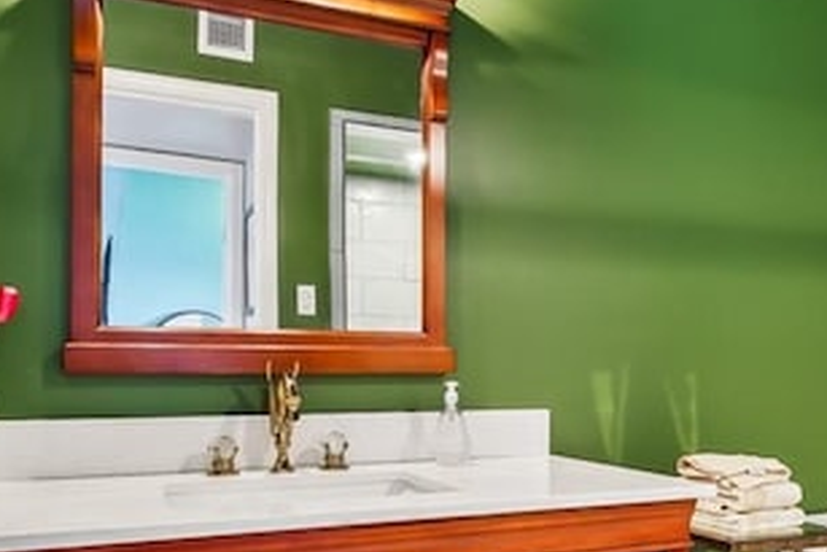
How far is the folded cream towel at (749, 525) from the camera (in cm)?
176.4
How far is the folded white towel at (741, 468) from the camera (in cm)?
182.0
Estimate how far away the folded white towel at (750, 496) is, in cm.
178.3
